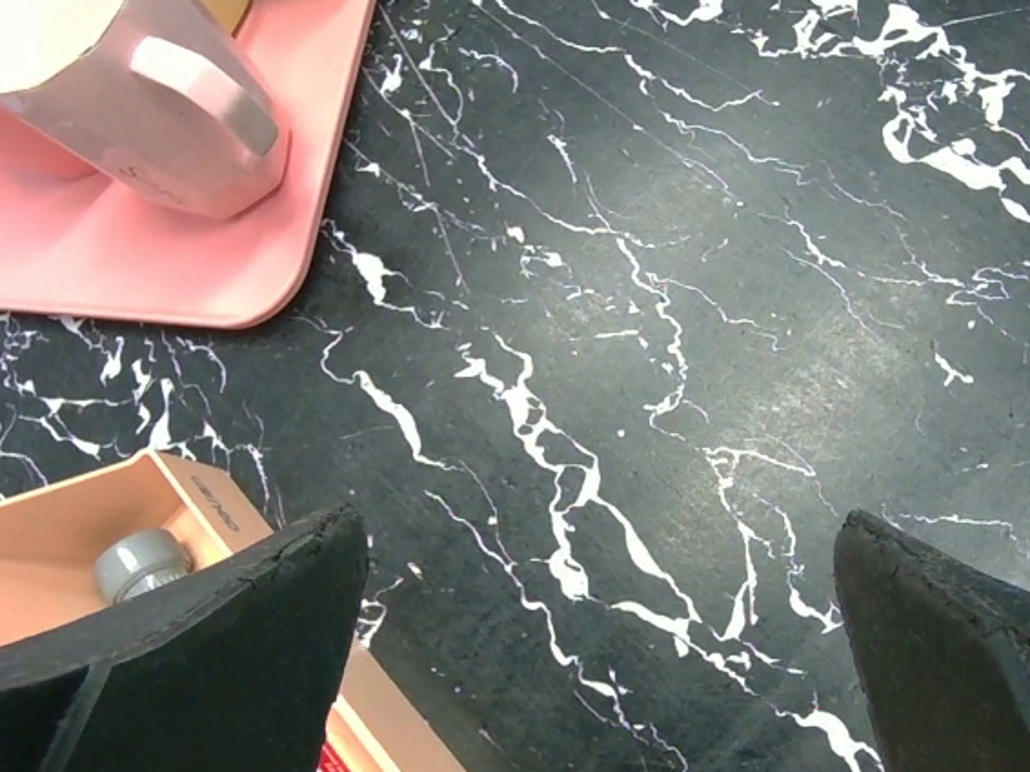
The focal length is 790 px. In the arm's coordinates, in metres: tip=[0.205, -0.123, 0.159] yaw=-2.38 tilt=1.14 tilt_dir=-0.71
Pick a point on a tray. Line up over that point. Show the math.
Tray: pixel (53, 246)
Where the gripper would land: (681, 573)
Offset right in the image ≈ -0.314 m
Offset up in the image ≈ 0.164 m
Image right, in the arm's axes = (cos(yaw), sin(yaw)) = (cos(-2.38), sin(-2.38)) = (-0.724, -0.690)
Image up, in the arm's axes = (-sin(yaw), cos(yaw)) = (0.690, -0.724)
Move = offset right · image right + offset up · image up = -0.314 · (-0.724, -0.690) + 0.164 · (0.690, -0.724) = (0.340, 0.098) m
Target = tip + move = (0.205, -0.123) + (0.340, 0.098) = (0.545, -0.025) m
Length of the move = √(0.340² + 0.098²) = 0.354 m
Lined up to begin with (within 0.02 m)? 0.354 ≥ 0.02, so no
